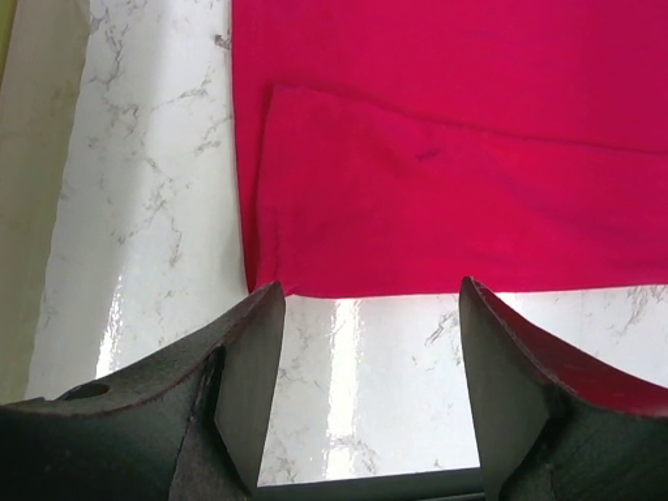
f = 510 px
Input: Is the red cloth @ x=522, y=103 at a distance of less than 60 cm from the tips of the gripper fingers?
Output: yes
